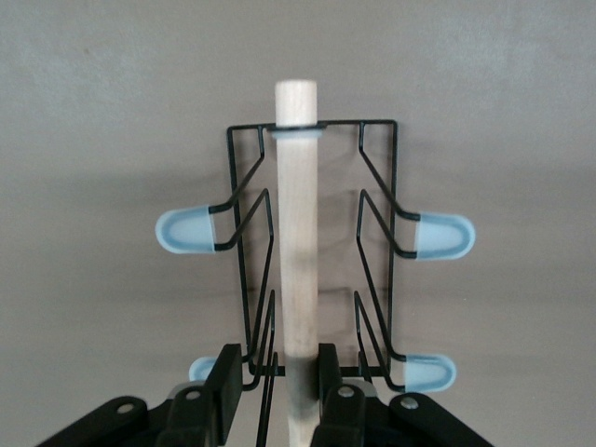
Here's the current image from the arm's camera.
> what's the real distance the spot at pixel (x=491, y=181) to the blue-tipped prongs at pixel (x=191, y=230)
Around 24.5cm.
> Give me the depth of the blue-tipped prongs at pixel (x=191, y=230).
Around 14.2cm.
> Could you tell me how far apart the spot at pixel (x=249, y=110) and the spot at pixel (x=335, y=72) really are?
Around 7.2cm.
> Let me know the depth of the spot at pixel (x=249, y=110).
Around 28.1cm.
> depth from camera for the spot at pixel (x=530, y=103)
Around 26.8cm.
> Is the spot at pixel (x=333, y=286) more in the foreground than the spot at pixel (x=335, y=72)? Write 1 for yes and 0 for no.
0
